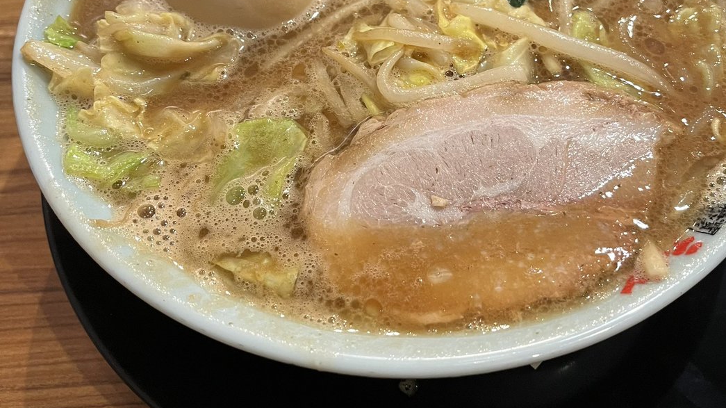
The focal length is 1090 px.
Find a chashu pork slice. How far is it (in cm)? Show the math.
Pixel: (486, 202)
Edge pixels: (316, 245), (656, 157)
Size in the image = √((656 - 316)² + (245 - 157)²) = 351 px
Actual size ≈ 8.9 cm
Depth = focal length × actual size / size in the image = 1090 × 8.9 / 351 = 27.6 cm
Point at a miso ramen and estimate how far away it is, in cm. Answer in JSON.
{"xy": [404, 82], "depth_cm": 30.2}
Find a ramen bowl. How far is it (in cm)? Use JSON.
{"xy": [358, 343], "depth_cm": 25.2}
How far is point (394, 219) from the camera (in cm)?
27.4
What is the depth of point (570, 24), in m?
0.320
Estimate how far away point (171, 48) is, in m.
0.304
